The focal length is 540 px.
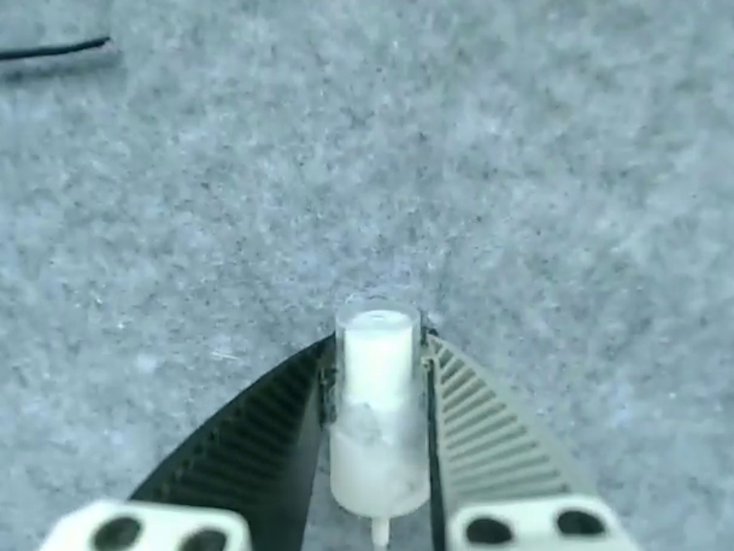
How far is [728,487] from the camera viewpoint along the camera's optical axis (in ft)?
0.613

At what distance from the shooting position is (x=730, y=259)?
0.167 meters

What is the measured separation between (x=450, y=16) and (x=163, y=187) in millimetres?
93

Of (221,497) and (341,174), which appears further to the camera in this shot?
(341,174)

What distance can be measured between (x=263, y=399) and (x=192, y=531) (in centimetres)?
3.7

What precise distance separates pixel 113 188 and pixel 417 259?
0.300 feet

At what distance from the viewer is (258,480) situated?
9.0 centimetres

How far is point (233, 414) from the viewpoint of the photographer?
0.102 m

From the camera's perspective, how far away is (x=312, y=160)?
158 millimetres

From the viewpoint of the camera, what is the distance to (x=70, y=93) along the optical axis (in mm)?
150

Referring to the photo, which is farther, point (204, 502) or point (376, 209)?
point (376, 209)

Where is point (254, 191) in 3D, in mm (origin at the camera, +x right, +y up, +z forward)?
(-33, 25, 160)

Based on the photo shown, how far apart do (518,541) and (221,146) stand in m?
0.126

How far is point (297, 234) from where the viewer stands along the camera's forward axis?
0.537 ft

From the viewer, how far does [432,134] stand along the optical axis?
6.16 inches

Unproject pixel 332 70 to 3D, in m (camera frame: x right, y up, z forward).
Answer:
(-0.010, 0.057, 0.150)

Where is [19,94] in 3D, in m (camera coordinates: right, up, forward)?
(-0.096, 0.050, 0.150)

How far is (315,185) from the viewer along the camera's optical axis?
0.525 ft

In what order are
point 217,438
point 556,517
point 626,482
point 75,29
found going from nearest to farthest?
1. point 556,517
2. point 217,438
3. point 75,29
4. point 626,482

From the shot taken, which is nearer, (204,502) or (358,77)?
(204,502)

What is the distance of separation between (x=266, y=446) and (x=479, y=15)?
0.401 ft

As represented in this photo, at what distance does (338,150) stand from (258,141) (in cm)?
2.3

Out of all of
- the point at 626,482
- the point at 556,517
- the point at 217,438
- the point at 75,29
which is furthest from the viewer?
the point at 626,482
